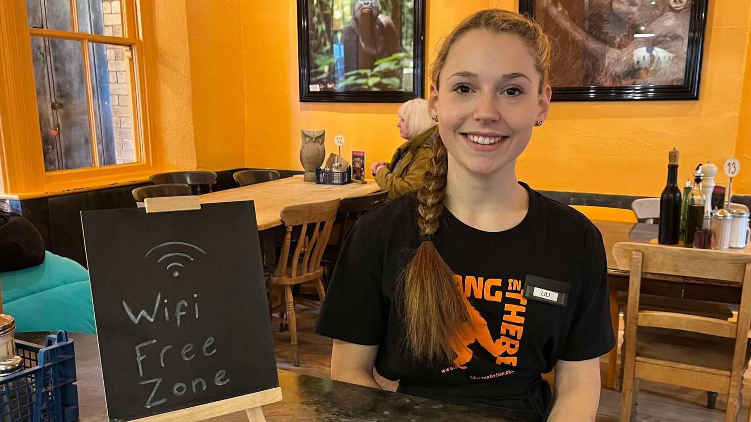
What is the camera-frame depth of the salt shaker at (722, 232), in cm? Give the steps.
Opposite edges: (722, 208), (718, 250)
Actual span across the line of sight ≈ 16.1 cm
Apparent span = √((722 − 718)² + (250 − 208)²) = 42 px
Focal length ≈ 540 px
Distance = focal length × actual span ÷ apparent span = 540 × 16.1 ÷ 42 = 207.0 cm
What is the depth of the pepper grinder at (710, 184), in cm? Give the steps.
Opposite edges: (708, 161), (708, 213)
Actual span across the line of sight ≈ 21.4 cm
Apparent span = 213 − 161 = 52 px
Distance = focal length × actual span ÷ apparent span = 540 × 21.4 ÷ 52 = 222.2 cm
